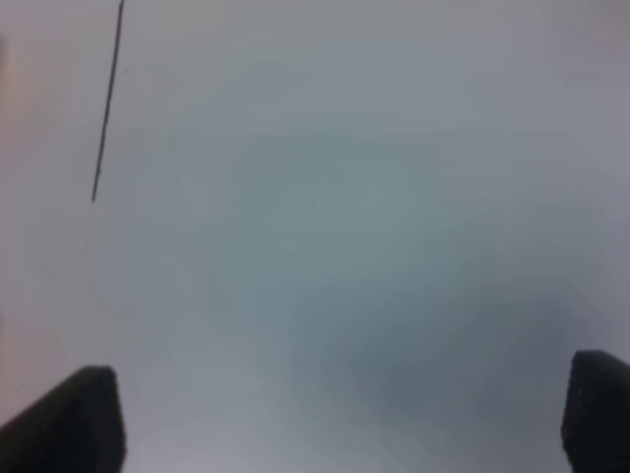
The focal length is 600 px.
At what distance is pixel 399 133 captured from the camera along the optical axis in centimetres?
39.0

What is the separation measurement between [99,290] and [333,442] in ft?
0.54

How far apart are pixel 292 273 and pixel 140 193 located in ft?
0.36

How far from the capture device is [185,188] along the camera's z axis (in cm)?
38.0

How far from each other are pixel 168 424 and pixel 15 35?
0.28 meters

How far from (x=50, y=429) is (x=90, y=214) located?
30.3 cm

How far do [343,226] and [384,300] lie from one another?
0.05 m

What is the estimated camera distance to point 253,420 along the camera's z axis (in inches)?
13.31

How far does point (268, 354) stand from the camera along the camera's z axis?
0.35 m

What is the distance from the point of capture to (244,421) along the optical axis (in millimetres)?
338

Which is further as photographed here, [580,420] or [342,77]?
[342,77]

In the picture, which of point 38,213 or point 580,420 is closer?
point 580,420

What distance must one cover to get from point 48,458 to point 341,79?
1.132ft

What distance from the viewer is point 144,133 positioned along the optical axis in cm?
39.1

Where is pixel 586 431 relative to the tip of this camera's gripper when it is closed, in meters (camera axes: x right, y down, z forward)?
(0.047, 0.006, -0.009)

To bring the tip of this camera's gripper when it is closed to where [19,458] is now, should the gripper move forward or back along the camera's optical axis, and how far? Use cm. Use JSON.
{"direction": "back", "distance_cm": 3.5}

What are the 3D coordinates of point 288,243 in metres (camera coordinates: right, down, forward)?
(-0.017, 0.004, 0.368)

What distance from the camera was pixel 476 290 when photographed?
35.9 cm

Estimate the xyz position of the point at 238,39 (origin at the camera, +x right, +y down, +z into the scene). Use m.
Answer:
(-0.054, -0.135, 0.412)

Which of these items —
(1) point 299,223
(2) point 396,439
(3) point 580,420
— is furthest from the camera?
(1) point 299,223

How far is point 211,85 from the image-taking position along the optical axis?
40.2cm

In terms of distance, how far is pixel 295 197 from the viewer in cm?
37.7

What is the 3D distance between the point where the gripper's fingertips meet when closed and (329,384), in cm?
23.0

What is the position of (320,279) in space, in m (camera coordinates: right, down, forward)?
(0.002, 0.025, 0.362)

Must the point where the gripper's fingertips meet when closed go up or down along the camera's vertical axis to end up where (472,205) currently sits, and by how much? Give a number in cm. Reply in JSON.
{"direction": "up", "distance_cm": 5.0}

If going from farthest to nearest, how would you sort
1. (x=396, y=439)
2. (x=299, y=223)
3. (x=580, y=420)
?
(x=299, y=223), (x=396, y=439), (x=580, y=420)

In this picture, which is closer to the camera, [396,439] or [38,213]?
[396,439]
